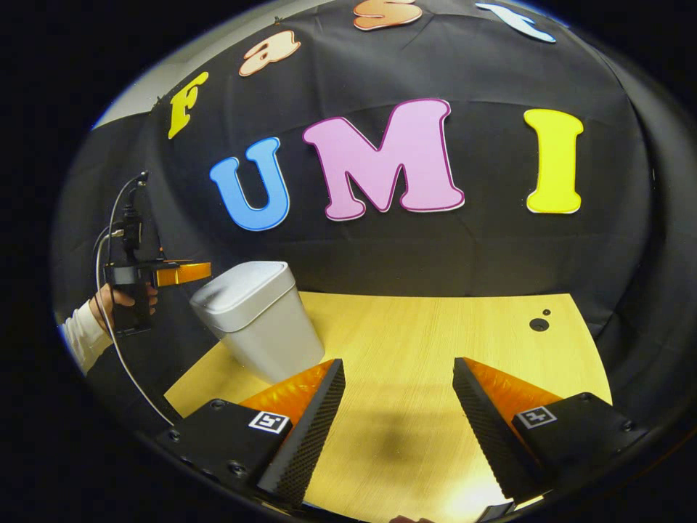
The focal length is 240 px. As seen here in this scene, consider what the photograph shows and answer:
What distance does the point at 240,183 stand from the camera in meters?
0.72

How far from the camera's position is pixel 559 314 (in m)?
0.42

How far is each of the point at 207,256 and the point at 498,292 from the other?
1.16 m

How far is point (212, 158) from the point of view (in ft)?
2.27

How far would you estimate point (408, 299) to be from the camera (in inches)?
28.12

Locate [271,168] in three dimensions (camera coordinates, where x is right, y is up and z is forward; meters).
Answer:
(-0.246, 0.323, 0.641)

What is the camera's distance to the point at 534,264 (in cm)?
46.2

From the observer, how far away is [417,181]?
1.603 ft

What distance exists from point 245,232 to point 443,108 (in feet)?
2.67

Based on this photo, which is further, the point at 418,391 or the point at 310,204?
the point at 310,204

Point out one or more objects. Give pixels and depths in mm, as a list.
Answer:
- lid (241, 285): 449 mm
- bin (260, 323): 427 mm
- bare worktop (426, 341): 527 mm

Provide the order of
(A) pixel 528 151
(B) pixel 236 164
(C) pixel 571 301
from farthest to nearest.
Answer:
(B) pixel 236 164, (C) pixel 571 301, (A) pixel 528 151

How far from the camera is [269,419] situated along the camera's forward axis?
0.07m

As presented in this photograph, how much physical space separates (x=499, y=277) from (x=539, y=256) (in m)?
0.14

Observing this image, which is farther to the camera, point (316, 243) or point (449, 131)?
point (316, 243)

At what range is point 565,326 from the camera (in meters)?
0.37

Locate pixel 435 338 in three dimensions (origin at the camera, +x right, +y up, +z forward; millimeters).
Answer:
(216, -221, 527)

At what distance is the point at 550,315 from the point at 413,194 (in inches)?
20.54
